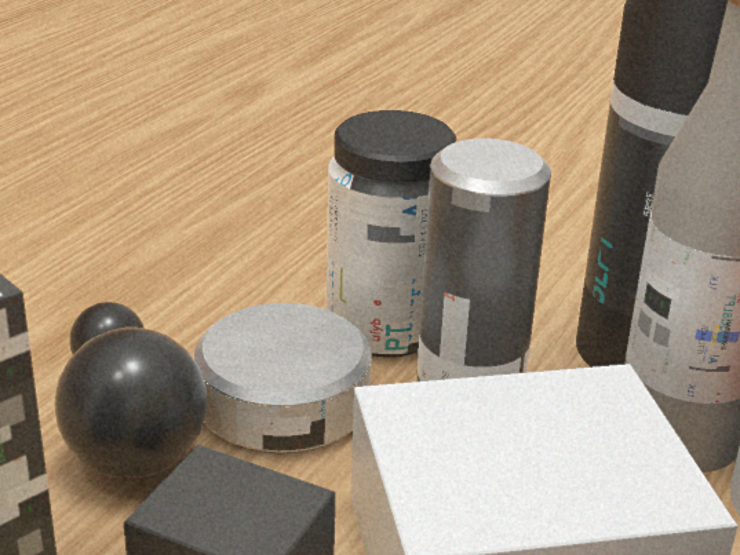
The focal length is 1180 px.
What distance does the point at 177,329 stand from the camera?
63.9 centimetres

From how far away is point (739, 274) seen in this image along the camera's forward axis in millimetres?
497

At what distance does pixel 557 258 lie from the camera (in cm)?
72.2

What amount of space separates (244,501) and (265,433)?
90mm

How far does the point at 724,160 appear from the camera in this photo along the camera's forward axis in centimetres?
48.0

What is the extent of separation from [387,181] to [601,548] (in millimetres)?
216

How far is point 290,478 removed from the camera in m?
0.466

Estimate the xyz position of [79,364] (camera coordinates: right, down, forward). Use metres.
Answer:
(-0.124, 0.037, 0.506)

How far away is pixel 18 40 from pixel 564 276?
56.7 cm

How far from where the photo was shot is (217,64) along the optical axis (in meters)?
0.990

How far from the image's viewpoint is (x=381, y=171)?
56.6cm

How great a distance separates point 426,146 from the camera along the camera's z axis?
1.882 ft

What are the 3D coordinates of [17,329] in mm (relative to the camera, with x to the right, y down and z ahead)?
(-102, 15, 343)

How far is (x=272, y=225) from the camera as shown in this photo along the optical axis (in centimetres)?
74.6

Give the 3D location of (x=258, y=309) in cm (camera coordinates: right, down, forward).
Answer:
(-5.6, 1.6, 59.4)
